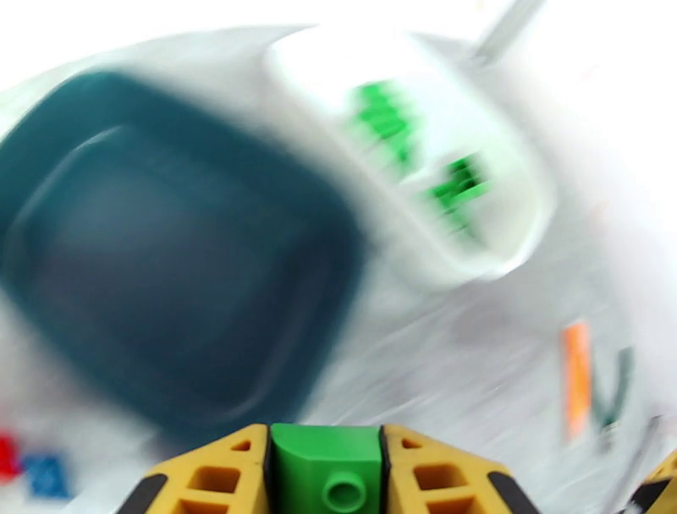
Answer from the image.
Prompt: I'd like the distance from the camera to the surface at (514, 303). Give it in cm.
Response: 29.0 cm.

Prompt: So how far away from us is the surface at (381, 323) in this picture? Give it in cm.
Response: 24.2 cm.

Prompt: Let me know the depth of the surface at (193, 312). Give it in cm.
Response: 20.2 cm.

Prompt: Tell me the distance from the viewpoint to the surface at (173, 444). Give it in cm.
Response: 17.1 cm.

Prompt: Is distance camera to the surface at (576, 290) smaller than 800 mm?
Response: Yes.

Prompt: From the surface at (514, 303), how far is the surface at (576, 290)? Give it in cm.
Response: 12.6 cm.

